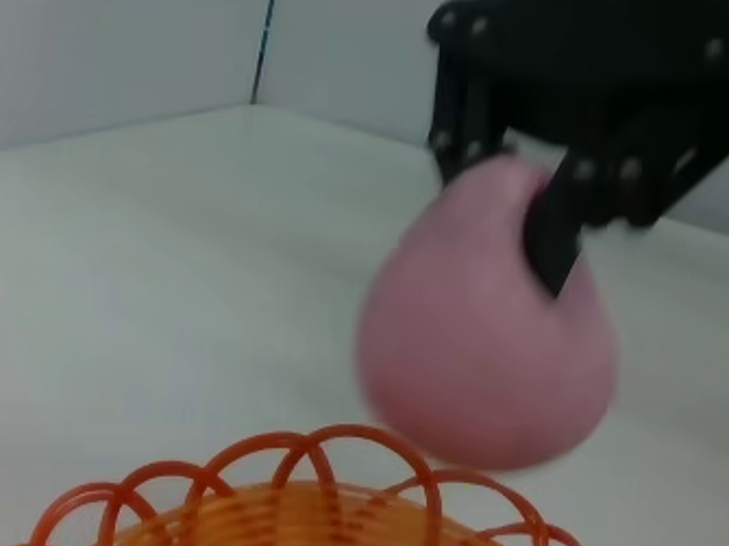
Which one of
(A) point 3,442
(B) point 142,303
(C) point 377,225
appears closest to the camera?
(A) point 3,442

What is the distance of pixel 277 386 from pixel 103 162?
0.284m

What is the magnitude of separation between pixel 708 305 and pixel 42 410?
1.290 ft

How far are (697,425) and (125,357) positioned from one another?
230 millimetres

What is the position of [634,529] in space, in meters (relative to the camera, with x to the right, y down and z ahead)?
(0.087, 0.084, 0.446)

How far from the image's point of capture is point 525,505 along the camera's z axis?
1.181 feet

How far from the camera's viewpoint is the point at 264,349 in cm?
52.2

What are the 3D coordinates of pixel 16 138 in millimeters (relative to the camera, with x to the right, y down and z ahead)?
(-194, -75, 725)

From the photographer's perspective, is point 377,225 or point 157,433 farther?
point 377,225

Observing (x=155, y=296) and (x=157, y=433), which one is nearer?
(x=157, y=433)

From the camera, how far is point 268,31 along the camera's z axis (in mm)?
946

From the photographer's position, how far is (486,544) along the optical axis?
0.355m

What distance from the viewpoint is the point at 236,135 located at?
0.856m

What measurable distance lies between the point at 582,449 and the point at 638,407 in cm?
5.9

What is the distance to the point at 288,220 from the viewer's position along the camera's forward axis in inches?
27.47

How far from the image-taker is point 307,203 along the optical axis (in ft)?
2.420

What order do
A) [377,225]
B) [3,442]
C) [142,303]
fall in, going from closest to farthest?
[3,442], [142,303], [377,225]

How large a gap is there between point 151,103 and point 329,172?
0.126 metres

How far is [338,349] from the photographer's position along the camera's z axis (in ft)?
1.768

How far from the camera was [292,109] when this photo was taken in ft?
3.137

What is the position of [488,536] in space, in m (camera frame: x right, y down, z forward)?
(0.032, 0.069, 0.356)

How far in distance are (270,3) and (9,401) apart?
555 millimetres

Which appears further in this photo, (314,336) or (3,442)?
(314,336)
